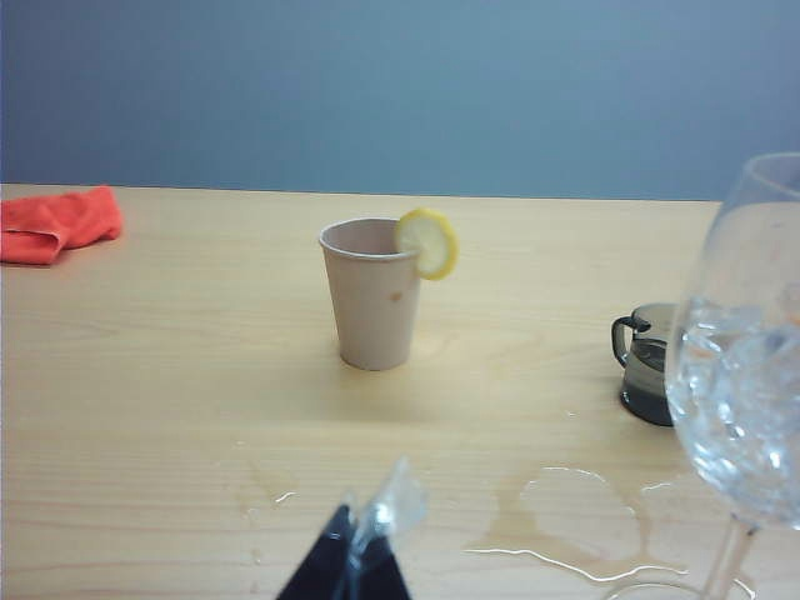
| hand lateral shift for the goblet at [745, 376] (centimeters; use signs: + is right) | 9.9 |
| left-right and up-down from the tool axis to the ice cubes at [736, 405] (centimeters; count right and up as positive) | (9.8, -2.1) |
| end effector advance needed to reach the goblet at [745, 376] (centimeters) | 6.1 |
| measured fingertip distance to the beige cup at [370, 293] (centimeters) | 28.3 |
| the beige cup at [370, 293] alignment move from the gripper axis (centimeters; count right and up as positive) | (-2.0, -9.7) |
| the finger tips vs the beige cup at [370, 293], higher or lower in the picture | lower |
